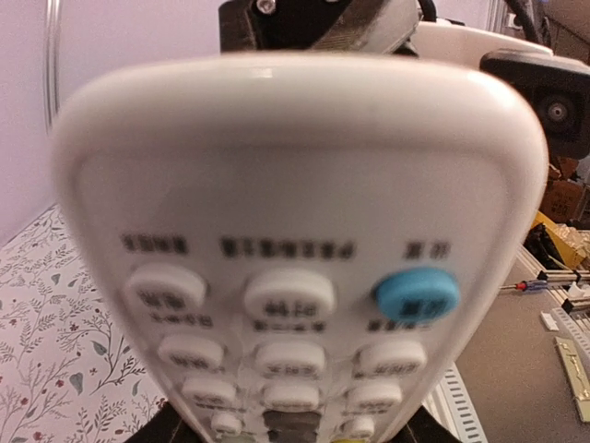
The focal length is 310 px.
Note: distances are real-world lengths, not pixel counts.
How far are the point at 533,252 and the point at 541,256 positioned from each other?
36mm

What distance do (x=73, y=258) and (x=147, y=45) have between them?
1.526 feet

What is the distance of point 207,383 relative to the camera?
44 mm

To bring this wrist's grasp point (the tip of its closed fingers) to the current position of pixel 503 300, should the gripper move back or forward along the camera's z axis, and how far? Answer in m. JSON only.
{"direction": "forward", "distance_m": 0.430}

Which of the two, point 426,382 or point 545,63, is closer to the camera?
point 426,382

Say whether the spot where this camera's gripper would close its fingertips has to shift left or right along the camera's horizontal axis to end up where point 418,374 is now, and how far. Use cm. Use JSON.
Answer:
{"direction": "right", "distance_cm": 1.9}

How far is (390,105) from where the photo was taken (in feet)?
0.083

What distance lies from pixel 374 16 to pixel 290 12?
0.040 m

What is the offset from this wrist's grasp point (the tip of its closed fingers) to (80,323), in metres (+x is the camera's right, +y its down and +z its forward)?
(-0.305, 0.101, 0.272)

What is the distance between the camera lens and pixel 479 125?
2.5 centimetres

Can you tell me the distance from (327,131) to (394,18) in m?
0.064

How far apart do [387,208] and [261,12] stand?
9.5cm

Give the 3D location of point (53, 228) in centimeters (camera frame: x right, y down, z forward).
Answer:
(-52.4, 2.5, 55.5)

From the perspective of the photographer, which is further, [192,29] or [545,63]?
[192,29]

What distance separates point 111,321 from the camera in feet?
1.261

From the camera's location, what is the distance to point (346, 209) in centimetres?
3.0

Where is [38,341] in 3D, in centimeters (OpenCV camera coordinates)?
(-35.3, 17.3, 31.4)

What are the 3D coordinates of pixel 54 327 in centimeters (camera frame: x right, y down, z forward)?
(-34.2, 15.9, 34.6)

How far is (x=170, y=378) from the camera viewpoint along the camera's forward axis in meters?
0.045

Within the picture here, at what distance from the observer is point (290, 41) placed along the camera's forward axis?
0.092m

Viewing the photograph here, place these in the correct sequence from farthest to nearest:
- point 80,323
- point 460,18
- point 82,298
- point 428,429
point 460,18 → point 82,298 → point 80,323 → point 428,429

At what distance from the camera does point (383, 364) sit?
1.52 inches

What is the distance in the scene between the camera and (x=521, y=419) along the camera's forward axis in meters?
0.287

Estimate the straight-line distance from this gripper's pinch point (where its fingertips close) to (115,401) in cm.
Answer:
31.8

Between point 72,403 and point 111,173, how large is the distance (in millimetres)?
396

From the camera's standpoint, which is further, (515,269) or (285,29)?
(515,269)

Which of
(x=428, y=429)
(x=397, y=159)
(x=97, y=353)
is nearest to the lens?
(x=397, y=159)
